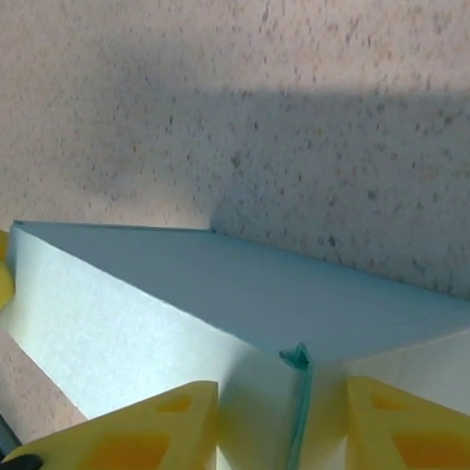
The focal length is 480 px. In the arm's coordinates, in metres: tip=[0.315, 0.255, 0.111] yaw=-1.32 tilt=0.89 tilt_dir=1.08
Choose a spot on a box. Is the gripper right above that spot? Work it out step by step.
Box: at (244, 306)
Where the gripper would land: (277, 403)
Offset right in the image: about -0.019 m
Offset up in the image: about 0.017 m
Image right, in the arm's axes = (cos(yaw), sin(yaw)) = (cos(-1.32), sin(-1.32)) = (0.248, -0.969)
Image up, in the arm's axes = (-sin(yaw), cos(yaw)) = (0.969, 0.248)
Move = offset right * image right + offset up * image up = -0.019 * (0.248, -0.969) + 0.017 * (0.969, 0.248) = (0.012, 0.023) m
New position = tip + move = (0.315, 0.255) + (0.012, 0.023) = (0.327, 0.278) m
Length of the move = sqrt(0.012^2 + 0.023^2) = 0.026 m
Lined up (within 0.02 m)? 0.026 >= 0.02, so no
